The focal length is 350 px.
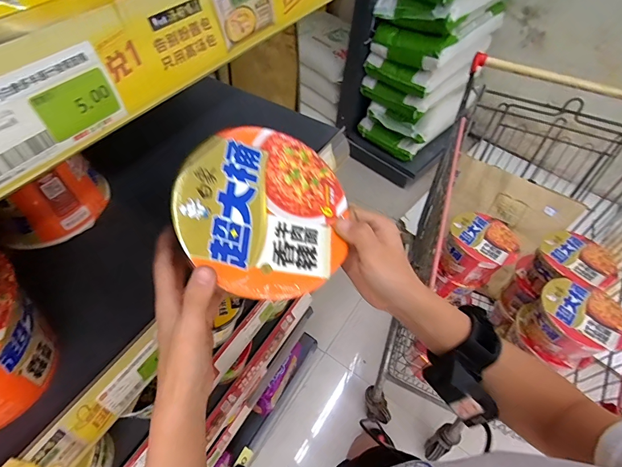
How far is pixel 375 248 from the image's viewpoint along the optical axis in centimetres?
30.1

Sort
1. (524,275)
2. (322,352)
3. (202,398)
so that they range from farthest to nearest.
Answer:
(322,352) > (524,275) > (202,398)

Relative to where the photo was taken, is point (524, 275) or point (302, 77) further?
point (302, 77)

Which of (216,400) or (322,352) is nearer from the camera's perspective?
(216,400)

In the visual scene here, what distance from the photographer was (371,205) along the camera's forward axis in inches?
70.56

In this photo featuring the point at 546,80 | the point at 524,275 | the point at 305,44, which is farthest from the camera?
the point at 305,44

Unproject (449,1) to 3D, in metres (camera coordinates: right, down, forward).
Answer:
(0.501, -0.844, 1.315)

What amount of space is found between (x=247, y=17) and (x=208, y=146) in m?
0.096

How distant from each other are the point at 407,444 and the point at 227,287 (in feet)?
3.788

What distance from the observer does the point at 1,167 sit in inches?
5.99

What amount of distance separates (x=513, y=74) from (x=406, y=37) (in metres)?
0.665

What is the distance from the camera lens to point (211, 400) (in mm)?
695

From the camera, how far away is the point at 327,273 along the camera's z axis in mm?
291

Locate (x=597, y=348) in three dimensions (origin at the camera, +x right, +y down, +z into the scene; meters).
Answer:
(0.499, 0.201, 0.646)

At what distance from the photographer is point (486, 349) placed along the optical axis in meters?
0.328

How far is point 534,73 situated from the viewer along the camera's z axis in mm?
986

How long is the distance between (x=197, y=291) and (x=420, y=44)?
1.602 meters

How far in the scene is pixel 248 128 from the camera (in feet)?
0.983

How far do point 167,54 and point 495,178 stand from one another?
0.986 metres

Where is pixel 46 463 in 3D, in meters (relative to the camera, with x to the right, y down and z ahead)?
(-0.230, 0.200, 0.292)

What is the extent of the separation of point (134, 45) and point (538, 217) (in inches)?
42.26

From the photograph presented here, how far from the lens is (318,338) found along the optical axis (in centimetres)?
136.6

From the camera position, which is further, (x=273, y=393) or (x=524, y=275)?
(x=273, y=393)
